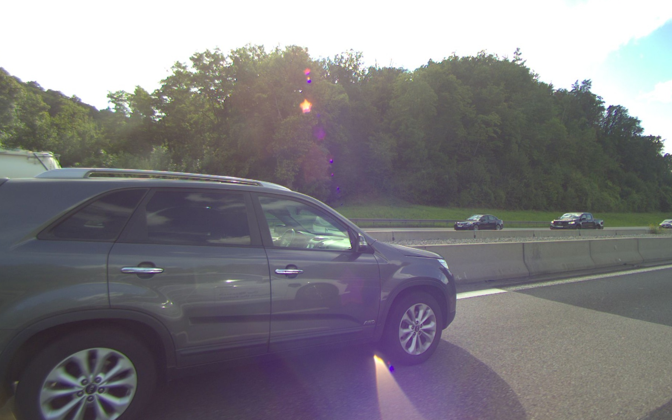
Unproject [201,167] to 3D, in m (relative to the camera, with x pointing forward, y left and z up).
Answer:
(38.34, 14.03, 4.32)

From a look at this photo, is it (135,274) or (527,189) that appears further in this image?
(527,189)

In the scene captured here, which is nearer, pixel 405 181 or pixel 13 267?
pixel 13 267

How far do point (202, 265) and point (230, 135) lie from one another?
46.1 m

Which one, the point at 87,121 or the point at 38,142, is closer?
the point at 38,142

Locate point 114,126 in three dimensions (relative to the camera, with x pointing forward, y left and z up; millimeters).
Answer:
(51706, 31115, 11242)

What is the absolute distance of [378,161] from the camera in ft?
189

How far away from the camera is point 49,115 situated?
4055cm

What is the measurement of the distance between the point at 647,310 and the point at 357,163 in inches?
2149

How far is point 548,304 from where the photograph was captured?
5.99 metres

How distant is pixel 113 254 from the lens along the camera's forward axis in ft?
7.93

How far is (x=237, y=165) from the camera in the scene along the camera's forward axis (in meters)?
45.3

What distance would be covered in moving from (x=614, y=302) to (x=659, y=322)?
3.96 ft

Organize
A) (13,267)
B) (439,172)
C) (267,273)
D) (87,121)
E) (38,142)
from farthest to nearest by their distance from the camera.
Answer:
1. (439,172)
2. (87,121)
3. (38,142)
4. (267,273)
5. (13,267)

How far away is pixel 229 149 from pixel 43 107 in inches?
719

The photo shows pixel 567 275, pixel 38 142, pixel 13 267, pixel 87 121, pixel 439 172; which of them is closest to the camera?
pixel 13 267

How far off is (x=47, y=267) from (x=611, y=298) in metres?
8.09

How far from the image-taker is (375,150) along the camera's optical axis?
53864mm

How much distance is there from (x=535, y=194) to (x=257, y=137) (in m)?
57.8

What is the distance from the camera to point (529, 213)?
2328 inches

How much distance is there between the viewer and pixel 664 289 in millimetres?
7364

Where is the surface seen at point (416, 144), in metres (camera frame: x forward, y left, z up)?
(59.00, -13.14, 10.36)

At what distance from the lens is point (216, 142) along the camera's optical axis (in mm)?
49056
